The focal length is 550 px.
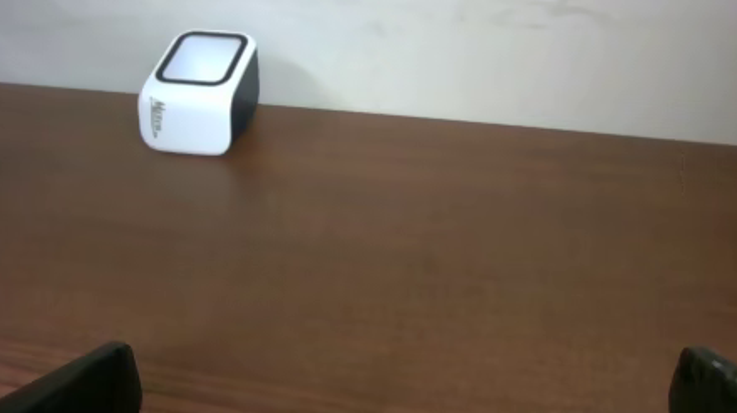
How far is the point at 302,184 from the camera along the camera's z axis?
49.3cm

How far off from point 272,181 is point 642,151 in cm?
39.1

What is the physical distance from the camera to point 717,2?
511 millimetres

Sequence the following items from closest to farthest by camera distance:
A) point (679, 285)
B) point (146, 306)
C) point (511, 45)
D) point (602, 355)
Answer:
1. point (602, 355)
2. point (146, 306)
3. point (679, 285)
4. point (511, 45)

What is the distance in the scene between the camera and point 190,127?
0.518 metres

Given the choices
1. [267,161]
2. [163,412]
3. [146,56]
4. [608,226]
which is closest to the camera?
[163,412]

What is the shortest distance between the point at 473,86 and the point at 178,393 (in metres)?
0.439

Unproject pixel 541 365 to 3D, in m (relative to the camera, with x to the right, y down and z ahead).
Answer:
(0.102, 0.093, 0.318)

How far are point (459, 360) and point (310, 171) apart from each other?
253 mm

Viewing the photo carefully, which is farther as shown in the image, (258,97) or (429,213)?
(258,97)

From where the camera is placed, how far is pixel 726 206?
0.473 meters

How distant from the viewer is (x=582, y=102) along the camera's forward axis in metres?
0.589

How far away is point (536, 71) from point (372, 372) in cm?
40.2

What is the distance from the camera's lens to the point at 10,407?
74 mm

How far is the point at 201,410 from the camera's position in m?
0.293

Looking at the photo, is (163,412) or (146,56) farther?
(146,56)

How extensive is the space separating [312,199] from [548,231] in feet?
0.653

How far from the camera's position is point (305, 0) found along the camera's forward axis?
0.580m

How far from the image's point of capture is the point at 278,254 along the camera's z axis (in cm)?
40.6

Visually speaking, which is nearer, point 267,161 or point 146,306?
point 146,306

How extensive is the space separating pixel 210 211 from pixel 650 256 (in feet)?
1.151

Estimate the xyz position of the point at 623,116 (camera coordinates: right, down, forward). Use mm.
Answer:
(288, -102, 589)

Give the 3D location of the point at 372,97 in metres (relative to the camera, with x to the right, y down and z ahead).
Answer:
(0.006, -0.127, 0.626)
